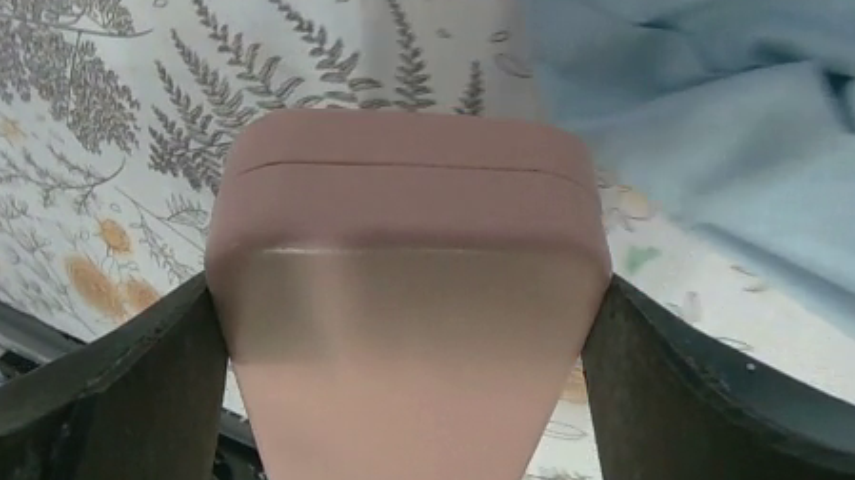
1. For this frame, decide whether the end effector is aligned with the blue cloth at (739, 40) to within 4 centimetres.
nope
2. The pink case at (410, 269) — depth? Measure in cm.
12.3 centimetres
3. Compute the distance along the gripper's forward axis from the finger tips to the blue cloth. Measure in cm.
4.5 centimetres
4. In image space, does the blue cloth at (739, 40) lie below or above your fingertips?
above
